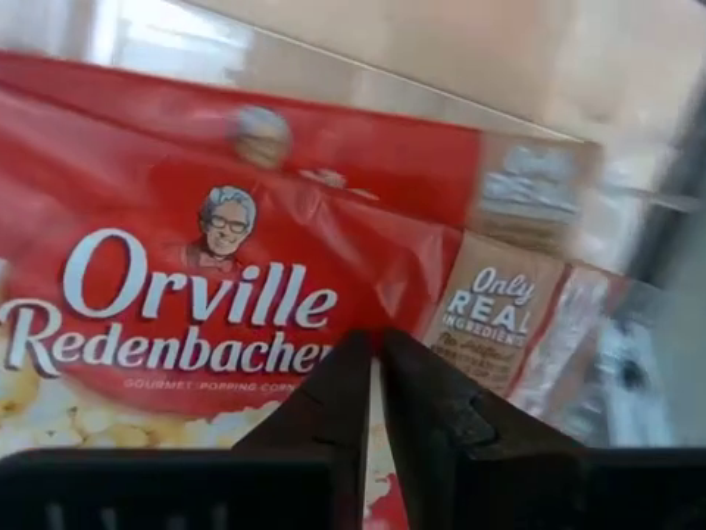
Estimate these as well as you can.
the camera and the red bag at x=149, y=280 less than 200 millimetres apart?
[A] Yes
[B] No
A
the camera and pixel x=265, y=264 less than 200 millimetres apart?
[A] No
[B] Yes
B
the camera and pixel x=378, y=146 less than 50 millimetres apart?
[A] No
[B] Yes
A
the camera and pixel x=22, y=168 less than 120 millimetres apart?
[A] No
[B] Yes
B
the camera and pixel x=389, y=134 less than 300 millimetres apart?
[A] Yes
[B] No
A
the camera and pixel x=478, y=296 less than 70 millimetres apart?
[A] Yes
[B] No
B
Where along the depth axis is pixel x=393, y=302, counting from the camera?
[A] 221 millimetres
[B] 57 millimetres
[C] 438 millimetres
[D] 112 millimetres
D
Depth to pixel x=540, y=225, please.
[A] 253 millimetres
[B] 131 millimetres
B
